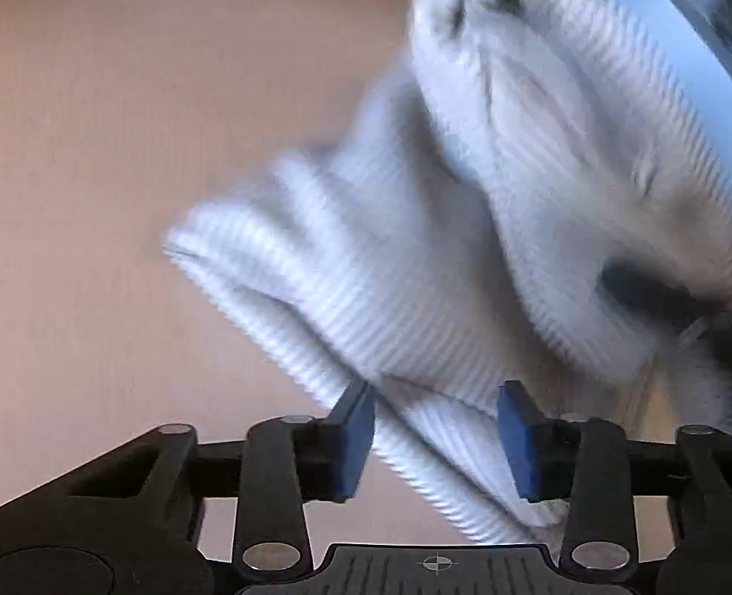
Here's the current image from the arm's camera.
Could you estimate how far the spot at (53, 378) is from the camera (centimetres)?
14.9 cm

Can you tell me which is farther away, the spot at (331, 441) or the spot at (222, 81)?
the spot at (222, 81)

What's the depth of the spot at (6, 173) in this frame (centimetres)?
17.1 cm

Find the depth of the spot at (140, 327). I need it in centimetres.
17.0 cm

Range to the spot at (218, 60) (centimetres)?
24.8 cm

